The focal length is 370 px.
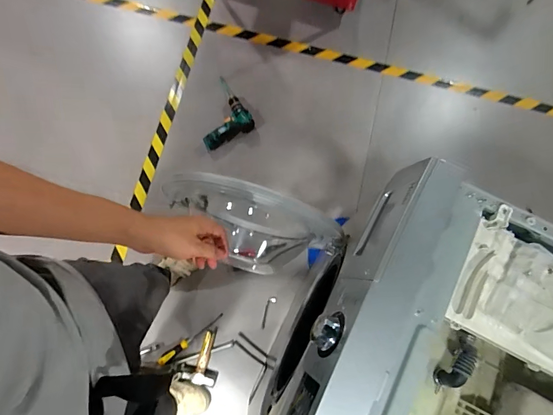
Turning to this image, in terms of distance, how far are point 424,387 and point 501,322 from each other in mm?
146

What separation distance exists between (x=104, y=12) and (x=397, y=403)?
5.833 feet

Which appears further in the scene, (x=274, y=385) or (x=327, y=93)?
(x=327, y=93)

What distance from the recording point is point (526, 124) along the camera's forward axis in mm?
1496

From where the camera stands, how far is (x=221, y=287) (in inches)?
50.44

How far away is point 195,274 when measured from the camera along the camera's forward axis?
128.4 centimetres

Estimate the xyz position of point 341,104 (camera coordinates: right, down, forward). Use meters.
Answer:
(0.258, -0.407, 1.468)

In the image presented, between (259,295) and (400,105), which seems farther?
(400,105)

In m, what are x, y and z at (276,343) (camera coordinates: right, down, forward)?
(-0.001, 0.453, 1.233)

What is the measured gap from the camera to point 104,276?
0.571 meters

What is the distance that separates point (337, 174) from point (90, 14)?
1266 millimetres

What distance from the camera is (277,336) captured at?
122.4cm

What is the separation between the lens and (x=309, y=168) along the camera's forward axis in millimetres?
1351

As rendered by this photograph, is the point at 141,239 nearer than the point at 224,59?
Yes

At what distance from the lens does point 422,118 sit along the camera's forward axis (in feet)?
4.856

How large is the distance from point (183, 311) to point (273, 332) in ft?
1.027

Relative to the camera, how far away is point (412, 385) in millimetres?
489

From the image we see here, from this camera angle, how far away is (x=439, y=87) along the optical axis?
4.936ft

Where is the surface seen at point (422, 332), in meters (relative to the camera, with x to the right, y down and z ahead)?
(0.200, 0.170, 0.505)

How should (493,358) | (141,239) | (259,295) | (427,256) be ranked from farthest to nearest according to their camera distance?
1. (259,295)
2. (493,358)
3. (427,256)
4. (141,239)

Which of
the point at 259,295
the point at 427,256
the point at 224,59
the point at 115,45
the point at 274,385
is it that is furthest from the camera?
the point at 115,45

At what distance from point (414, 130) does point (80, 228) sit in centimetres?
134.8

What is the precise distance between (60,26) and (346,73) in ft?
4.226
